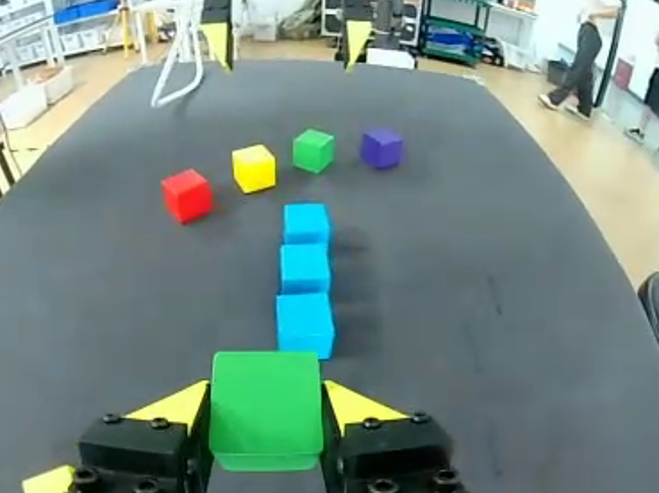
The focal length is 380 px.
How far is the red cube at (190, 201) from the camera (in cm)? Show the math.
True size ≈ 4.1 cm
Endpoints: (178, 173), (197, 217)
Size in pixels = √((197 − 178)² + (217 − 173)²) = 48 px
Depth = focal length × true size ÷ size in pixels = 380 × 4.1 ÷ 48 = 32.5 cm
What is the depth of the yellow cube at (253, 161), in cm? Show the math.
True size ≈ 4.2 cm
Endpoints: (253, 145), (253, 190)
Size in pixels = 190 − 145 = 45 px
Depth = focal length × true size ÷ size in pixels = 380 × 4.2 ÷ 45 = 35.5 cm
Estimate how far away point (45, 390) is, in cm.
19.8
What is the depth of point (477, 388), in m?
0.200
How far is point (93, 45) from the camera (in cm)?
376.2
